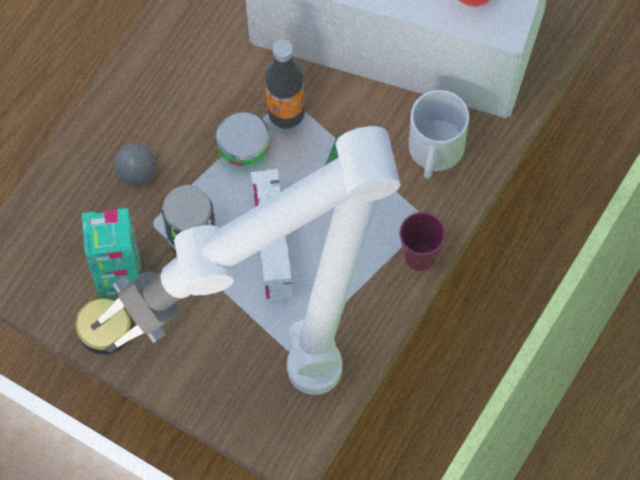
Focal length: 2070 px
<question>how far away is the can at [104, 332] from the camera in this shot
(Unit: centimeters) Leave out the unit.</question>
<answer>319</answer>
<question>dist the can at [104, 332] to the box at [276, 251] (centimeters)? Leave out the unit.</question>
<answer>29</answer>
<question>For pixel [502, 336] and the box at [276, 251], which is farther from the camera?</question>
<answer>pixel [502, 336]</answer>
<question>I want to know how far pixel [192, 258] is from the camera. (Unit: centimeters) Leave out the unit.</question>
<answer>263</answer>
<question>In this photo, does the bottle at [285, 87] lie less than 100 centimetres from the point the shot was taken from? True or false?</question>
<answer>false</answer>
